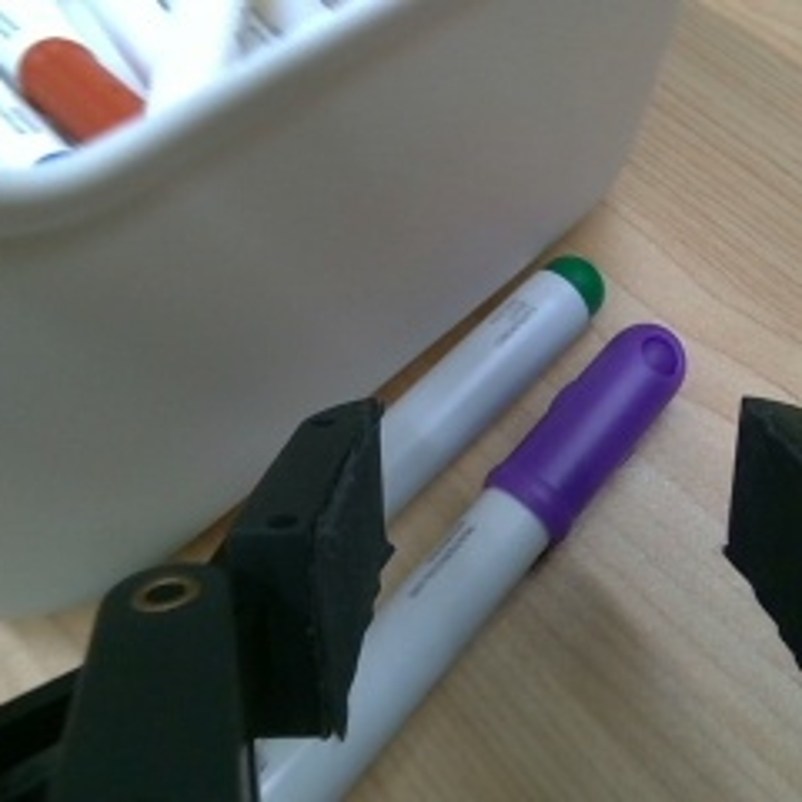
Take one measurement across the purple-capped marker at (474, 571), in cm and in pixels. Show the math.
Real span ≈ 1.3 cm
Edge pixels: (443, 544), (504, 597)
Apparent span = √((504 - 443)² + (597 - 544)²) = 81 px
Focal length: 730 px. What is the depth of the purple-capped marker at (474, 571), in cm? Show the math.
Distance from the camera = focal length × real span / apparent span = 730 × 1.3 / 81 = 11.7 cm
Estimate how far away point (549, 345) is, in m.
0.137
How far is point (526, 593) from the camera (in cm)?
12.9
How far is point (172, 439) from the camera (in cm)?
9.1
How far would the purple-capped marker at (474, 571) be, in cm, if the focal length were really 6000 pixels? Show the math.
Distance from the camera = focal length × real span / apparent span = 6000 × 1.3 / 81 = 96.3 cm
